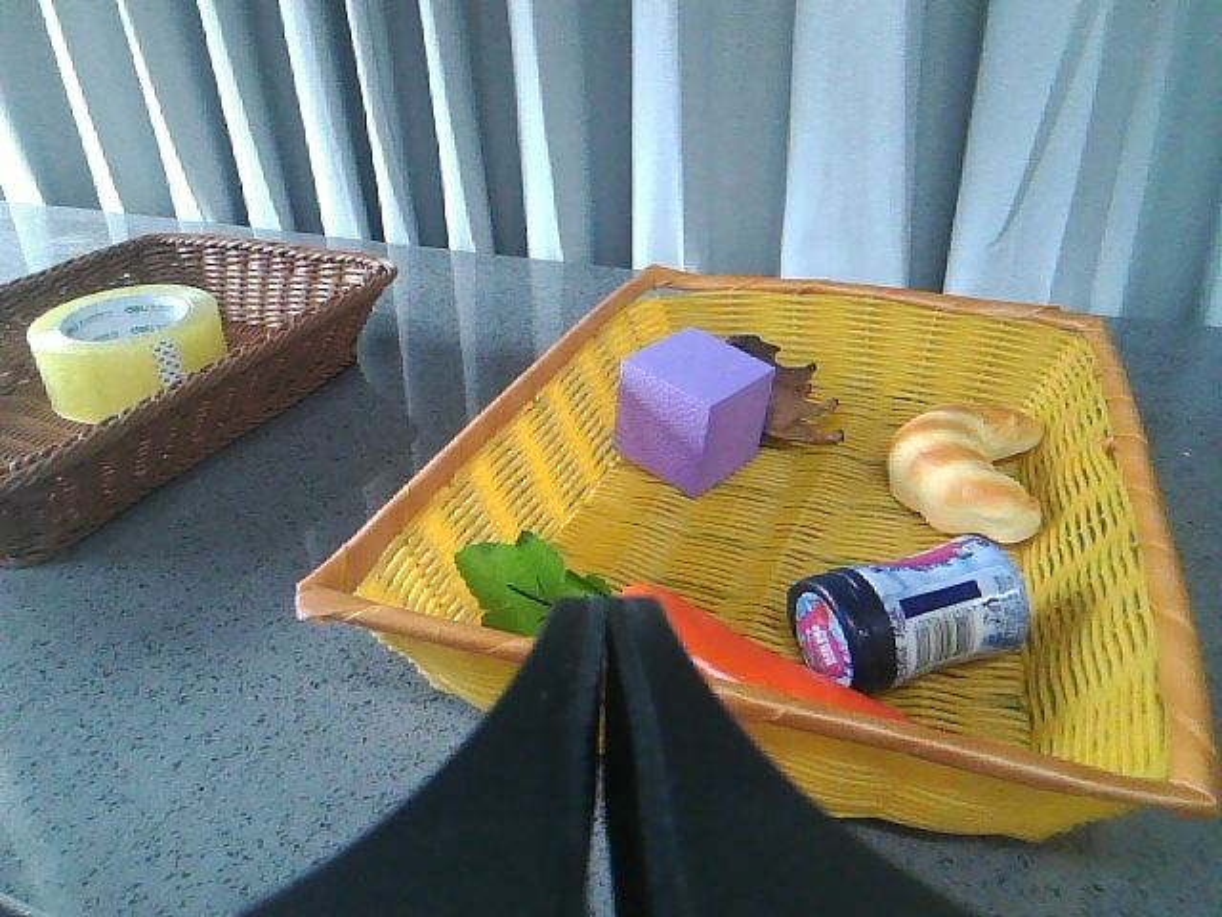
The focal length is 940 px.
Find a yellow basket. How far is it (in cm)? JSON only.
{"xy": [1072, 730], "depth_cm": 32.8}
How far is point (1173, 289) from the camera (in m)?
0.709
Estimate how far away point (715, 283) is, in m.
0.613
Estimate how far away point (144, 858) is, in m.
0.327
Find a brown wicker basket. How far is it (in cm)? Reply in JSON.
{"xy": [52, 491], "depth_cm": 44.9}
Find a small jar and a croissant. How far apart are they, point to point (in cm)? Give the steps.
Small jar: at (875, 625), depth ~ 34.9 cm
Croissant: at (944, 453), depth ~ 46.3 cm
Offset in the image plane ~ 9.1 cm
Depth offset = 46.3 - 34.9 = 11.4 cm
Straight-line distance = sqrt(offset in the image plane**2 + depth offset**2) = sqrt(9.1**2 + 11.4**2) = 14.6 cm
